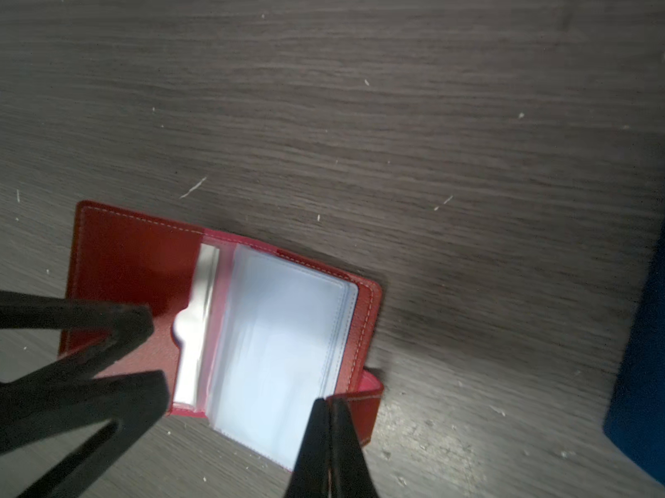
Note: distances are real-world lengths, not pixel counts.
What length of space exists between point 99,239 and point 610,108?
0.204m

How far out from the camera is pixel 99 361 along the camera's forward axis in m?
0.109

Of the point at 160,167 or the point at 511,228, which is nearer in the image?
the point at 511,228

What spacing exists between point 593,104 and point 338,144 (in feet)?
0.326

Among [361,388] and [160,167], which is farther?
[160,167]

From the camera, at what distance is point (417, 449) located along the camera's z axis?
0.127 m

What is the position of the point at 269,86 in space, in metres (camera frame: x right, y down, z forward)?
(-0.032, -0.079, 0.147)

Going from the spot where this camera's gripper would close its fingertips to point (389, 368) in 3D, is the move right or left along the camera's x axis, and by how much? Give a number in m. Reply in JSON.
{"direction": "right", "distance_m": 0.023}

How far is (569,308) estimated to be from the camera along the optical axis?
0.339 feet

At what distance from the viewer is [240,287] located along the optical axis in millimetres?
133

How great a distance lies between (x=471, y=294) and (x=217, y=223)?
136 mm

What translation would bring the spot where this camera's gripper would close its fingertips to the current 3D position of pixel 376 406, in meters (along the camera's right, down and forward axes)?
(0.015, 0.012, 0.024)

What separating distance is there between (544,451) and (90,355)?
17.9 centimetres

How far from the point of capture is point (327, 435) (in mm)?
76

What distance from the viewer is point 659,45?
0.091m

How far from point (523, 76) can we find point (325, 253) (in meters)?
0.107

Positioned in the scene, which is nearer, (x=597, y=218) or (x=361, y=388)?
(x=597, y=218)

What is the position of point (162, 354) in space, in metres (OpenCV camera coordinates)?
(-0.078, 0.045, 0.132)

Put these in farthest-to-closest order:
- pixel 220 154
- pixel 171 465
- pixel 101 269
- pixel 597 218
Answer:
pixel 171 465 → pixel 220 154 → pixel 101 269 → pixel 597 218

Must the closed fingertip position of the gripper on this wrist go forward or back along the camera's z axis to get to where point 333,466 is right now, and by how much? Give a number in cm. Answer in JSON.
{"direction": "back", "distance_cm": 2.9}

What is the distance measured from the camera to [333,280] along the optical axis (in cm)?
12.5

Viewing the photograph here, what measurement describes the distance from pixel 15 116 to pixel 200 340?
0.855 ft

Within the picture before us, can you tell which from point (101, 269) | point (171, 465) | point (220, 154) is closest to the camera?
point (101, 269)

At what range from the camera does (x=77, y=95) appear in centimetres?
20.6

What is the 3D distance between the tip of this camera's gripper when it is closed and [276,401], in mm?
50

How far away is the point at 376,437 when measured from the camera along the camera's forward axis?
0.440 feet

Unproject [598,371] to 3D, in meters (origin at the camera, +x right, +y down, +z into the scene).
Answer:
(0.100, 0.043, 0.101)
